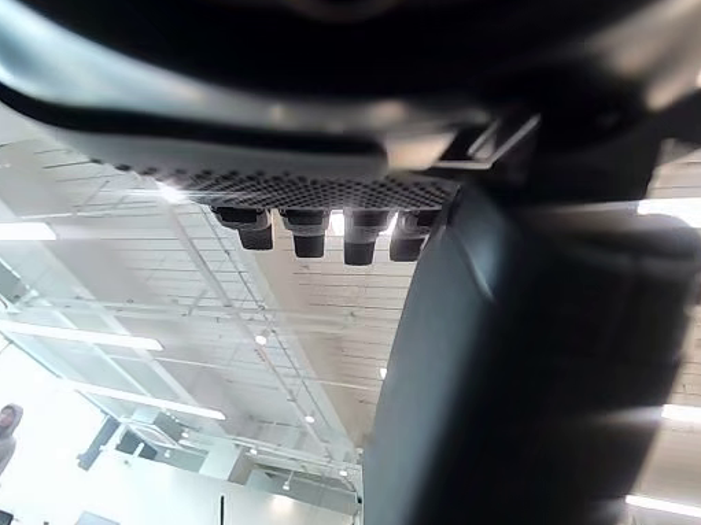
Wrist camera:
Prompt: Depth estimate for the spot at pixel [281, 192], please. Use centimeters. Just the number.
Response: 7.2

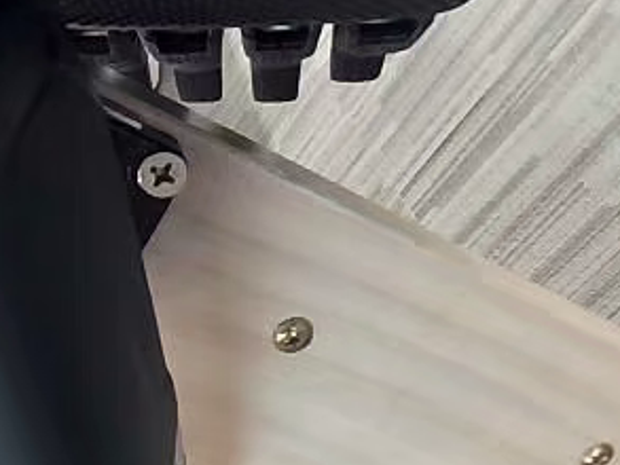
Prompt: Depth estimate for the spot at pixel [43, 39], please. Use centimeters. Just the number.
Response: 5.6

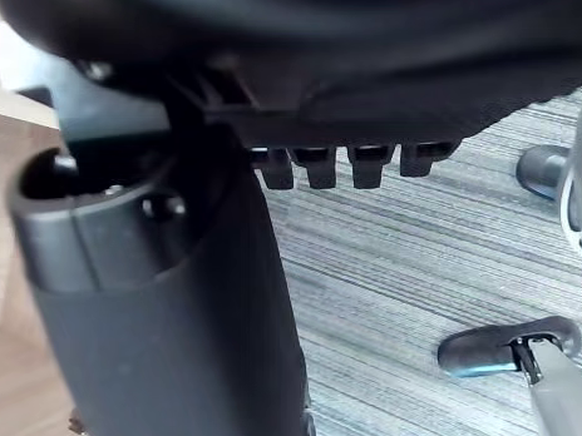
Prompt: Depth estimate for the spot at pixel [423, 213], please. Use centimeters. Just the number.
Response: 55.0

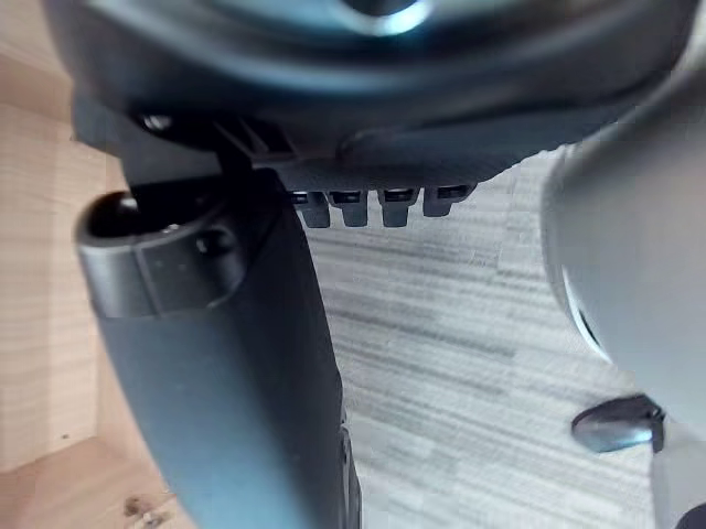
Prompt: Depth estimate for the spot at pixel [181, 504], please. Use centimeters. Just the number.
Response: 6.8

